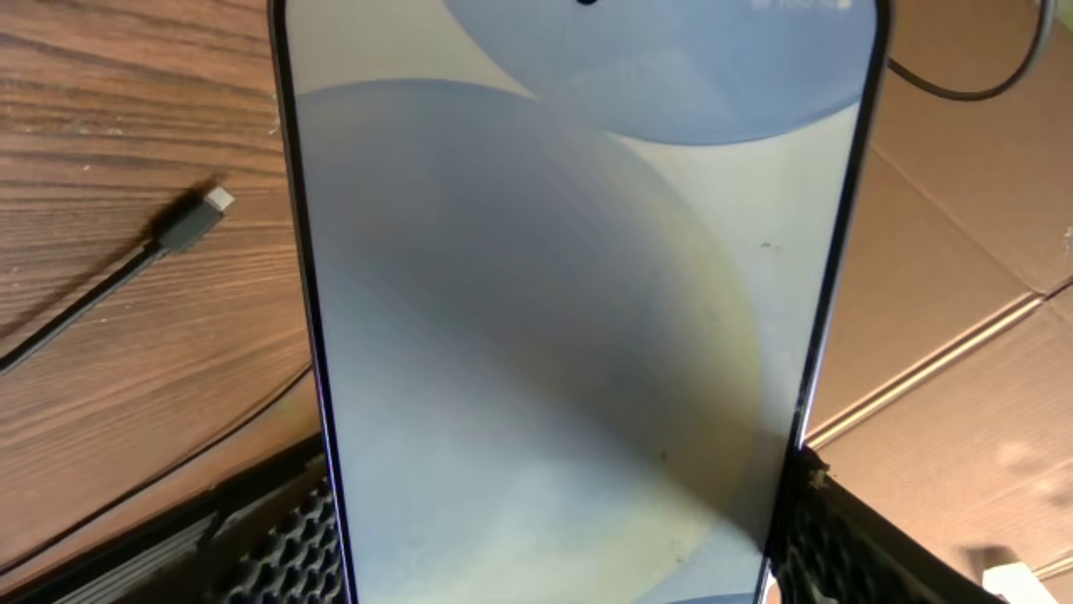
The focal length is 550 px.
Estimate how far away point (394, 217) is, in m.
0.067
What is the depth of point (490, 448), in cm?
8.1
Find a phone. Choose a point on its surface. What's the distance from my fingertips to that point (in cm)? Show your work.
Where the fingertips would meet: at (532, 496), depth ≈ 9.5 cm
Phone: at (575, 160), depth ≈ 6.5 cm
Ahead = object depth − fingertip depth = 6.5 − 9.5 = -3.0 cm
Right of the fingertips ≈ 0.6 cm
Down from the fingertips ≈ -5.1 cm
Straight-line distance = √(ahead² + right² + down²) = √((-3.0)² + 0.6² + (-5.1)²) = 5.9 cm
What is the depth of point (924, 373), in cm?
76.3
